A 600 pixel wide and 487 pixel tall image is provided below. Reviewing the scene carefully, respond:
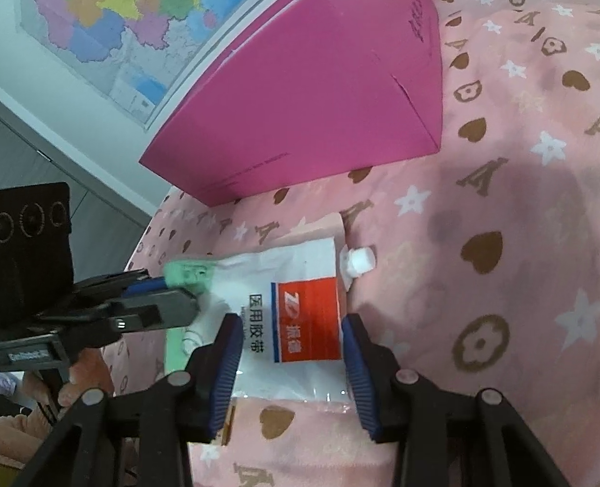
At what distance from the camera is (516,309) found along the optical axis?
7.5cm

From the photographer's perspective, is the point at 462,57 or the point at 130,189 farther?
the point at 130,189

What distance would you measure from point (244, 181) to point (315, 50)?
5.90 inches

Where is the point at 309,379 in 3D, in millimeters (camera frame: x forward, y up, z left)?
(110, -55, -4)

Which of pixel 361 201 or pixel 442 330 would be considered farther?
pixel 361 201

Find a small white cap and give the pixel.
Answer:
(359,261)

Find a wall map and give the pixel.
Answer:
(124, 9)

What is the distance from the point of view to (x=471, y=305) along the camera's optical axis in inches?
3.46

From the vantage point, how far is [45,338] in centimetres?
9.4

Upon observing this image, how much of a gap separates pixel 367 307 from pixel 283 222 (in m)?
0.101

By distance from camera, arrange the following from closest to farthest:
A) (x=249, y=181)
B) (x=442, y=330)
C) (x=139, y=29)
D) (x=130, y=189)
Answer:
(x=442, y=330) → (x=249, y=181) → (x=139, y=29) → (x=130, y=189)

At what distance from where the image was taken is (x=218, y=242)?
0.858 ft

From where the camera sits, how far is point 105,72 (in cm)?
49.8

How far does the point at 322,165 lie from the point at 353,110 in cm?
5.5

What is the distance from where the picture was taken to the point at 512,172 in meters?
0.097

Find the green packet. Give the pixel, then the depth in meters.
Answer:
(188, 277), 0.142 meters

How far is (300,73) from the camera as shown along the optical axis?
0.397 ft

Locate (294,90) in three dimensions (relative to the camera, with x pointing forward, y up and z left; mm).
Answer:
(133, 76, 2)

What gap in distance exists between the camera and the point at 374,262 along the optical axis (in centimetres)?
12.7

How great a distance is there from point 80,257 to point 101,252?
10.7 centimetres
